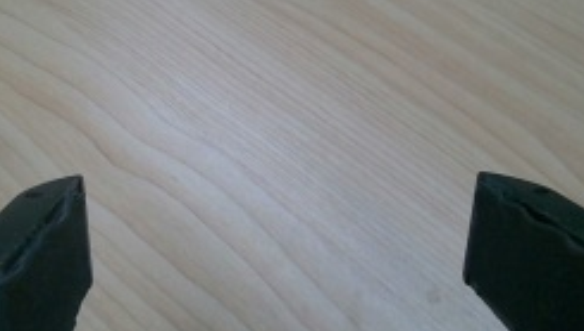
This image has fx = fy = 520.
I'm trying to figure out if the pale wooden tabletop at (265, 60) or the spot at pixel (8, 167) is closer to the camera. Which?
The spot at pixel (8, 167).
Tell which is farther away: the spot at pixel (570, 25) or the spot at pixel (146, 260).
The spot at pixel (570, 25).
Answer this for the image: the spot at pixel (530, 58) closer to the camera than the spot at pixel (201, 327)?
Nope.
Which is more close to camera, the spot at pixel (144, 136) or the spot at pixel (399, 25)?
The spot at pixel (144, 136).
